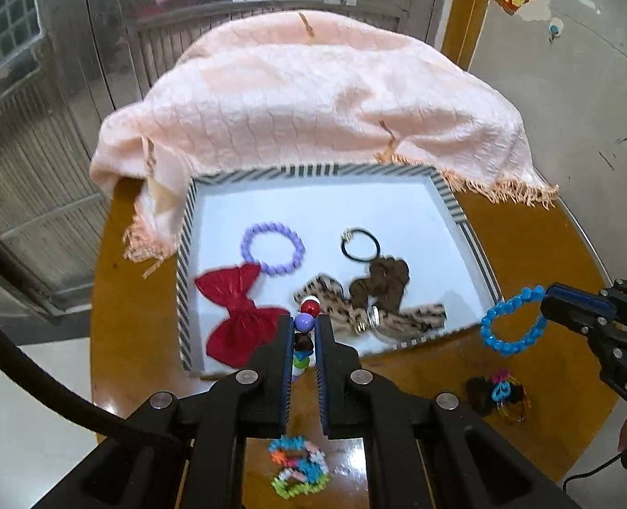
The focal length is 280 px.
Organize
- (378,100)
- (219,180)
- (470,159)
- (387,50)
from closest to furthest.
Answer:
(219,180) → (378,100) → (470,159) → (387,50)

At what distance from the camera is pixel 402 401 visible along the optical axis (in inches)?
2.65

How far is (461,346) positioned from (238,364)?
23.1 centimetres

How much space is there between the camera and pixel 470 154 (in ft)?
1.30

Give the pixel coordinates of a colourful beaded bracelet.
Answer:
[298, 467]

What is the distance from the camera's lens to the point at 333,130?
34.9cm

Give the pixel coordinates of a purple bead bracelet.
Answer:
(272,247)

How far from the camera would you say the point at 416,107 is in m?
0.35

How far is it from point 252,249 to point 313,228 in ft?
0.25

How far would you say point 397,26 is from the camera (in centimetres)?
49.1

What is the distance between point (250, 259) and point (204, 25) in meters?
0.51

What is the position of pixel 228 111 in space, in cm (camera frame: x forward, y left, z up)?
(28.8, 10.0, 17.0)

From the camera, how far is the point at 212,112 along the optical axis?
28.5 centimetres

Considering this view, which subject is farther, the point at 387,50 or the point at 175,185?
the point at 387,50

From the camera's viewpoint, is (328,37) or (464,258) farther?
(328,37)

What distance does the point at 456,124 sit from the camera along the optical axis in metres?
0.36

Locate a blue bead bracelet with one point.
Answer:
(512, 320)

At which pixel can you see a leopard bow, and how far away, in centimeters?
[395, 316], 24.3 centimeters

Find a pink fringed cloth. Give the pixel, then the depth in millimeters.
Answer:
[305,98], 310 millimeters

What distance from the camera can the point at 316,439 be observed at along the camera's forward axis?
207 millimetres

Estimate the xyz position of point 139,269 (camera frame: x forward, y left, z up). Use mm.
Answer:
(280, 205, -19)

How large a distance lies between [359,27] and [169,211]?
1.585 ft

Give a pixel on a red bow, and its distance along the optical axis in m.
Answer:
(240,314), 0.241 m
